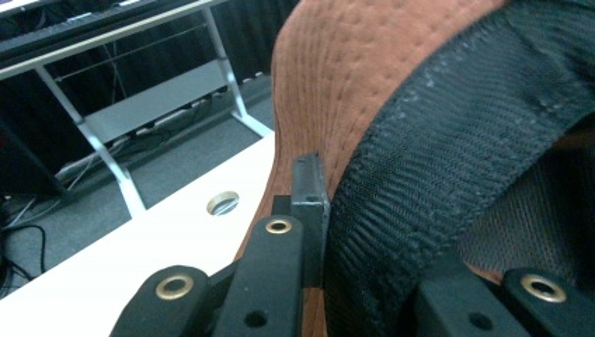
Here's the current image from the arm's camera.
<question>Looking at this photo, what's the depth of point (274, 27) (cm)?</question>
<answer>223</answer>
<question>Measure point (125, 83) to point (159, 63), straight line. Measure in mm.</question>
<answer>214</answer>
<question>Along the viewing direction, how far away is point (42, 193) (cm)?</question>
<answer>145</answer>
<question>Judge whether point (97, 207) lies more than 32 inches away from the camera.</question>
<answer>Yes.</answer>
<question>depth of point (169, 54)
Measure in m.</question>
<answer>1.74</answer>
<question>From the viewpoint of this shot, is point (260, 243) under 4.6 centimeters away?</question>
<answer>No.</answer>
